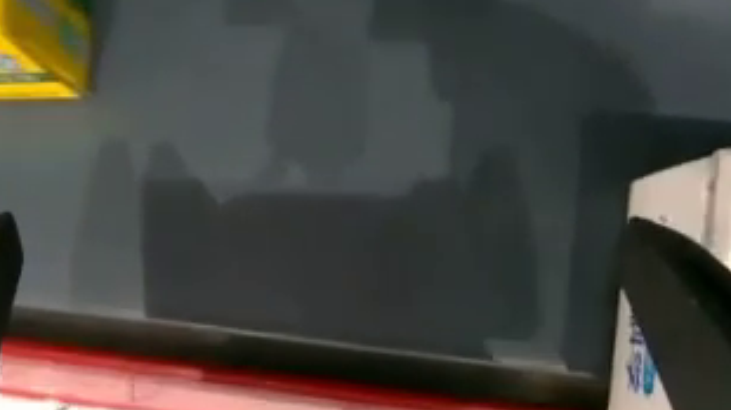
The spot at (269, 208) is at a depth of 18.3 centimeters.
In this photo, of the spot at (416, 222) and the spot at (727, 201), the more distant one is the spot at (416, 222).
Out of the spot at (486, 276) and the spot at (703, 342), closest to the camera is the spot at (703, 342).
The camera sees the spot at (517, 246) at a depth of 18.3 centimeters.
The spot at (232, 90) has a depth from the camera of 18.6 centimeters.
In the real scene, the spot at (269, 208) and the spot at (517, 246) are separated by 5.8 centimeters, point to point.
